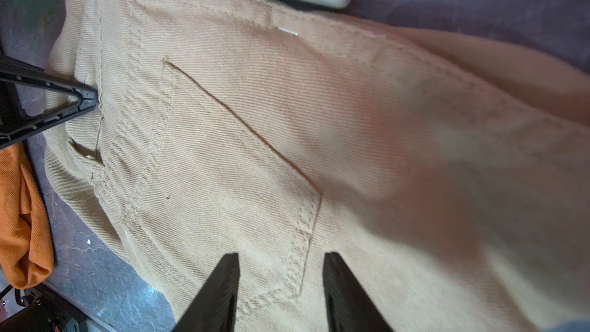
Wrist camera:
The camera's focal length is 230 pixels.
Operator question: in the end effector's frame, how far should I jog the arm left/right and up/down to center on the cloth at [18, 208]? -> Left 36.9 centimeters, then down 13.6 centimeters.
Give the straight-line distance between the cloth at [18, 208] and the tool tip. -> 43.1 centimeters.
